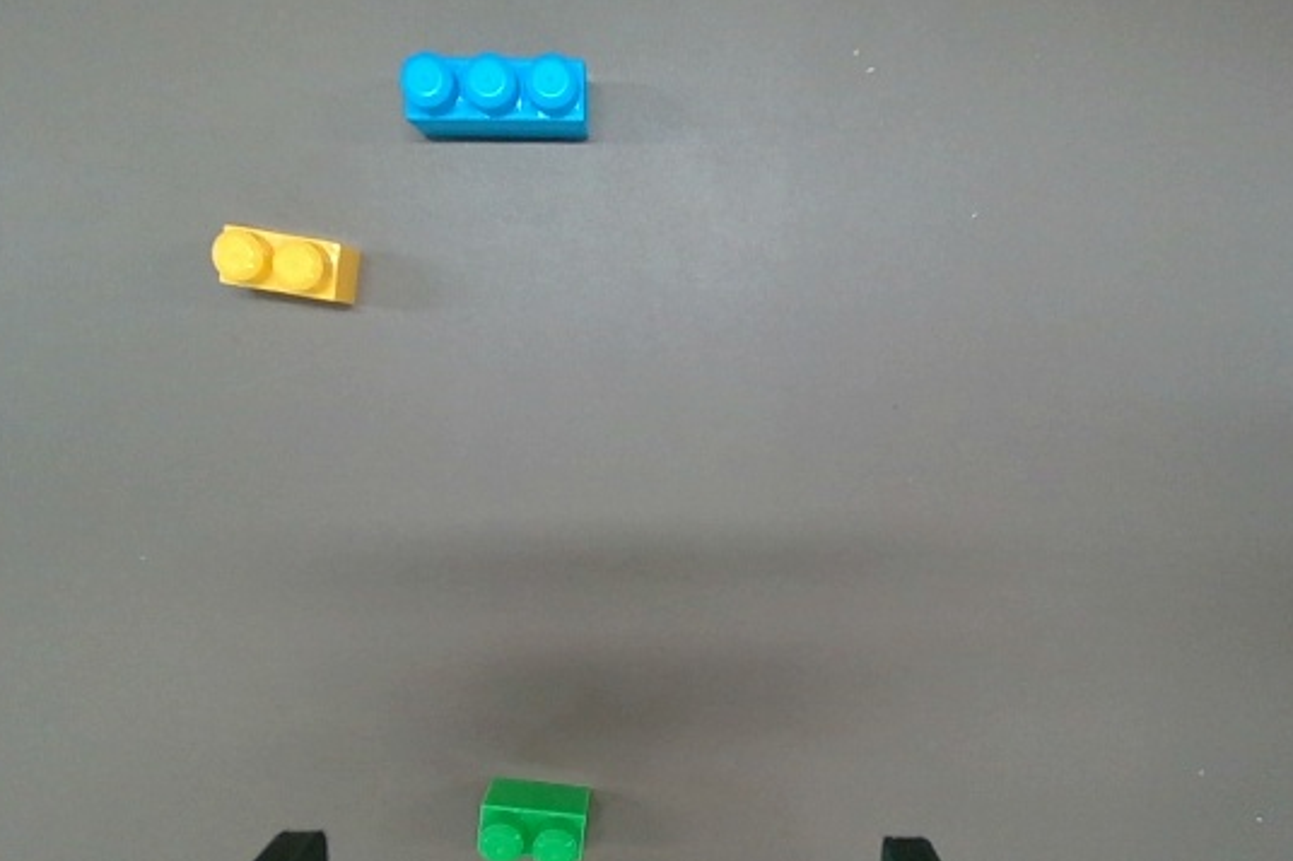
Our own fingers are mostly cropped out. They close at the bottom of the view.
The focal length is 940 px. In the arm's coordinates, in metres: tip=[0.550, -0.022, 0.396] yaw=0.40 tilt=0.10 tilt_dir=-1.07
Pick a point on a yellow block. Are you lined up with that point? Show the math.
Yellow block: pixel (288, 268)
Spot straight below the gripper: (644, 481)
Error right in the image ≈ -0.182 m
Error up in the image ≈ 0.125 m
Image right, in the arm's axes = (cos(yaw), sin(yaw)) = (cos(0.40), sin(0.40)) = (0.921, 0.389)
Image up, in the arm's axes = (-sin(yaw), cos(yaw)) = (-0.389, 0.921)
Move = error right × image right + error up × image up = -0.182 × (0.921, 0.389) + 0.125 × (-0.389, 0.921) = (-0.216, 0.044) m
New position = tip + move = (0.550, -0.022) + (-0.216, 0.044) = (0.334, 0.022) m
Length of the move = √((-0.216)² + 0.044²) = 0.220 m
Lined up (within 0.02 m)? 0.220 ≥ 0.02, so no
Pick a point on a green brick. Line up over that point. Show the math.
Green brick: pixel (536, 821)
Spot straight below the gripper: (644, 481)
Error right in the image ≈ -0.069 m
Error up in the image ≈ -0.199 m
Image right, in the arm's axes = (cos(yaw), sin(yaw)) = (cos(0.40), sin(0.40)) = (0.921, 0.389)
Image up, in the arm's axes = (-sin(yaw), cos(yaw)) = (-0.389, 0.921)
Move = error right × image right + error up × image up = -0.069 × (0.921, 0.389) + (-0.199) × (-0.389, 0.921) = (0.014, -0.210) m
New position = tip + move = (0.550, -0.022) + (0.014, -0.210) = (0.564, -0.232) m
Length of the move = √(0.014² + (-0.210)²) = 0.210 m
Lined up to begin with (within 0.02 m)? 0.210 ≥ 0.02, so no
